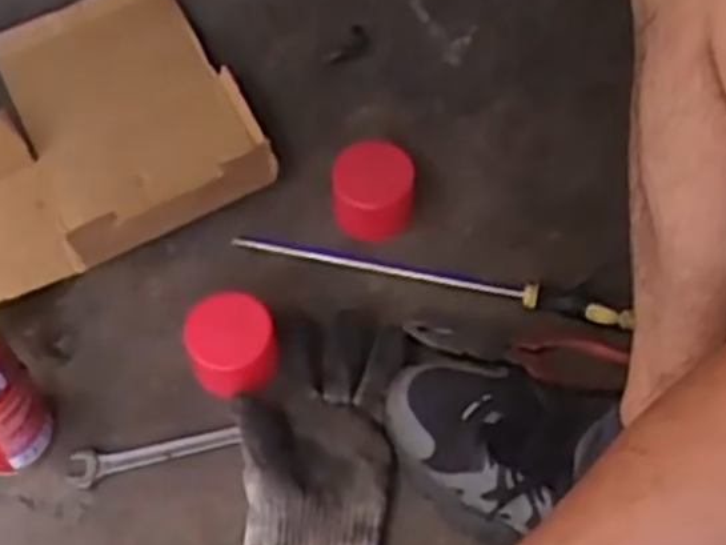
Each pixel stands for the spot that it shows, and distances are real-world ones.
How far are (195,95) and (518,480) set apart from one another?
49.2 centimetres

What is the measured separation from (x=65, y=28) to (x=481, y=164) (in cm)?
40.7

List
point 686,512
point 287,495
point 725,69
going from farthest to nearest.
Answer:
1. point 287,495
2. point 725,69
3. point 686,512

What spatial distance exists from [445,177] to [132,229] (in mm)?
271

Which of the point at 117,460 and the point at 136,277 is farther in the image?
the point at 136,277

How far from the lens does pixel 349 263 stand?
0.869 meters

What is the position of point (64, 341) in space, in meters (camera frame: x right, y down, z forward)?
(-0.238, 0.055, 0.829)

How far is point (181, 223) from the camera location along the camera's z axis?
86.2 centimetres

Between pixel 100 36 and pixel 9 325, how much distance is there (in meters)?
0.303

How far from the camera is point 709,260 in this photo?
51.0 centimetres

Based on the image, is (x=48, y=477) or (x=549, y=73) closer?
(x=48, y=477)

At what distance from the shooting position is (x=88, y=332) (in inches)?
32.53

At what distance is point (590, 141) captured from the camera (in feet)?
3.018

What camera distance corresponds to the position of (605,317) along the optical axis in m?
0.815

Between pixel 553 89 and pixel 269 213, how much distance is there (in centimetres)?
28.2

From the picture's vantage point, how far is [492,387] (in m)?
0.739

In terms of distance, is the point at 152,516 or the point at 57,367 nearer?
the point at 152,516

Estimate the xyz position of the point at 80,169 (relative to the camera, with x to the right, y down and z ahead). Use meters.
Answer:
(-0.244, -0.088, 0.904)

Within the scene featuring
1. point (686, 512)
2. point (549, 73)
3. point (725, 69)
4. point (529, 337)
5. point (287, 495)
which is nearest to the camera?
point (686, 512)

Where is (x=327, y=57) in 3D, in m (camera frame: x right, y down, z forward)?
(-0.034, -0.200, 0.993)

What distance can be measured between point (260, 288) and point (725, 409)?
0.489 metres

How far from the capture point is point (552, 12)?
1.037 m

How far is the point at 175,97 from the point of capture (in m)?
0.961
